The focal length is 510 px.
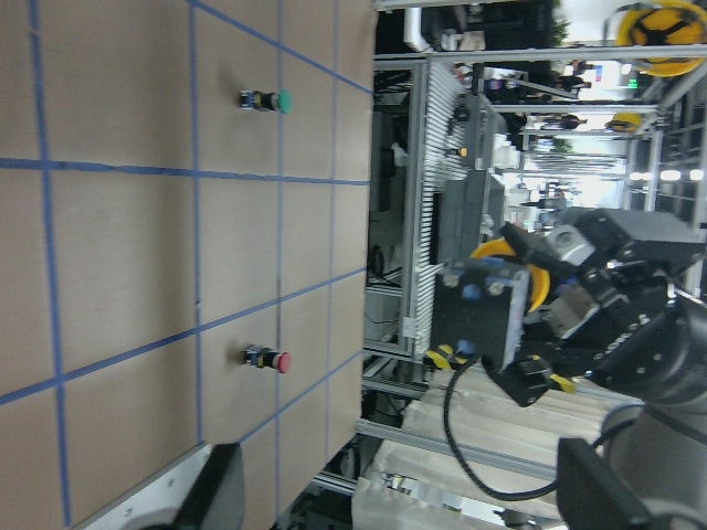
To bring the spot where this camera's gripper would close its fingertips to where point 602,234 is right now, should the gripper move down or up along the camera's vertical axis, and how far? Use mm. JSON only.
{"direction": "up", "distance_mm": 76}

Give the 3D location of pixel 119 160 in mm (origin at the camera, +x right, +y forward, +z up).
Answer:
(-290, 628, 131)

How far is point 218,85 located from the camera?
78.3cm

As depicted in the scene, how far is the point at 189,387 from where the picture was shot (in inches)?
31.50

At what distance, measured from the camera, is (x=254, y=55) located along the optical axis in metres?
0.865

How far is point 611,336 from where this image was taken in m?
0.317

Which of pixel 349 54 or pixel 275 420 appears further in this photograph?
pixel 349 54

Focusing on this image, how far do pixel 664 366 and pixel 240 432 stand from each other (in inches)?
30.62

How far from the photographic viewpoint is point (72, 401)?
60.4cm

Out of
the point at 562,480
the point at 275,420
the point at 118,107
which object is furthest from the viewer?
the point at 275,420

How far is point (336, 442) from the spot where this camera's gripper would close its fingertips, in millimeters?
1308

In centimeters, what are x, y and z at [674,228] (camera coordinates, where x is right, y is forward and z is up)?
(18.7, 30.0, 2.3)

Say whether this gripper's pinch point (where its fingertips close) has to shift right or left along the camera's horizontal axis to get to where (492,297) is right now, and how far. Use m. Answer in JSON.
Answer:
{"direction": "right", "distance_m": 0.061}

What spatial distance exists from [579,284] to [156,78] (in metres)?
0.594

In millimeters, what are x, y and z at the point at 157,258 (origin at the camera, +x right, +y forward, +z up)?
(-273, 704, 11)

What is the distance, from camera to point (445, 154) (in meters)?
2.287

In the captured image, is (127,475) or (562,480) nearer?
(562,480)

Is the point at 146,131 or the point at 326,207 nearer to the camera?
the point at 146,131

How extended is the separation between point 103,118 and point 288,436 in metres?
0.774

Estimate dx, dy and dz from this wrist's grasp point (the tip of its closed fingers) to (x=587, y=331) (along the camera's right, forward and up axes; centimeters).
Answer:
(13.4, 16.4, 1.6)

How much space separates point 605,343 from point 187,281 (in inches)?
23.86

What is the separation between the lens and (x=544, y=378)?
332mm

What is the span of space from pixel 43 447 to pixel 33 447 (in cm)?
1.3

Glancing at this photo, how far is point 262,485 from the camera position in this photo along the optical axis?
1042 mm

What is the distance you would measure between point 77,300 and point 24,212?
120 mm

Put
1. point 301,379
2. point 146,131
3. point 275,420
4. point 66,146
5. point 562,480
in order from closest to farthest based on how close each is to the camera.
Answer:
1. point 562,480
2. point 66,146
3. point 146,131
4. point 275,420
5. point 301,379

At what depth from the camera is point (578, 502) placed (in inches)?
5.16
